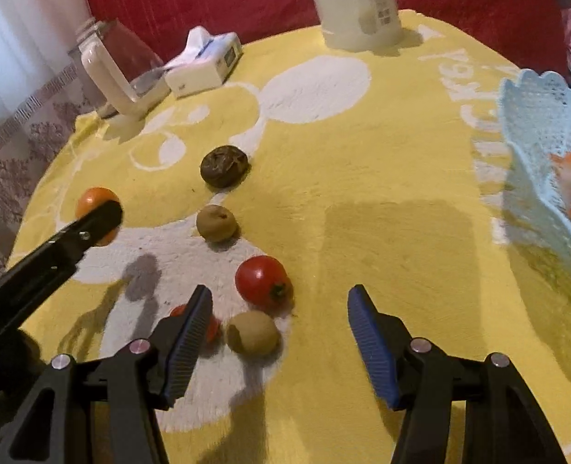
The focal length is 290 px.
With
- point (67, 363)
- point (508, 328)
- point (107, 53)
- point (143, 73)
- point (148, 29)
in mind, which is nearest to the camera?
point (67, 363)

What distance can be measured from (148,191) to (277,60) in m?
0.273

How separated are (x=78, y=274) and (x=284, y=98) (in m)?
0.292

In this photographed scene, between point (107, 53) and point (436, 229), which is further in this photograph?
point (107, 53)

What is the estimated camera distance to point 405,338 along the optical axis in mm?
82

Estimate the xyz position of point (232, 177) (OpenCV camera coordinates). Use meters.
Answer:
(-0.043, -0.045, 0.228)

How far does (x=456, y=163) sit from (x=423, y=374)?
16.9cm

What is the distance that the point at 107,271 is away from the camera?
0.222 metres

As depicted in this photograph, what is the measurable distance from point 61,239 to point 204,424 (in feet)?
0.398

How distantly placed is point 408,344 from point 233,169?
18.9 cm

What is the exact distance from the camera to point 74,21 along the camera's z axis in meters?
0.587

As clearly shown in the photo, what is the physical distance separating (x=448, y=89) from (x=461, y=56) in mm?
100

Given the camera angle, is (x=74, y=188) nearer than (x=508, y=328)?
No

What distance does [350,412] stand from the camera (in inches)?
4.46

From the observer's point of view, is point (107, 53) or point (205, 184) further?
point (107, 53)

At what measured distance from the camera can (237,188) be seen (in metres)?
0.229

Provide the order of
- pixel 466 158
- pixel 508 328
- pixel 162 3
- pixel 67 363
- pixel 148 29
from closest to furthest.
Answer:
1. pixel 67 363
2. pixel 508 328
3. pixel 466 158
4. pixel 162 3
5. pixel 148 29

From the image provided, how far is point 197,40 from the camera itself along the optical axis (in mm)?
391

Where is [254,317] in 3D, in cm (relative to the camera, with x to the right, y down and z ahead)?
(-1.5, 4.3, 13.9)

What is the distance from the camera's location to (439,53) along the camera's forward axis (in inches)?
10.69

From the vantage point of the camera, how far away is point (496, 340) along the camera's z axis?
10.8 centimetres

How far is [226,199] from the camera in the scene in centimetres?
22.6

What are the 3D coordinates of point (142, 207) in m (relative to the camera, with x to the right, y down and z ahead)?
(-0.142, -0.023, 0.258)
